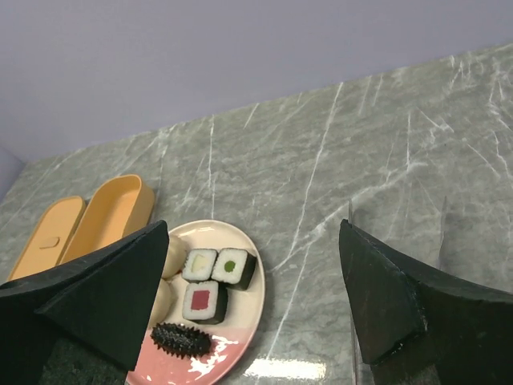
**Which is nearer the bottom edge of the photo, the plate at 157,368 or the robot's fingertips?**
the plate at 157,368

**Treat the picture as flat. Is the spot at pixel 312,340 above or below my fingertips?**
below

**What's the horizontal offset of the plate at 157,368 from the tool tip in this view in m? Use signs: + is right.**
-0.111

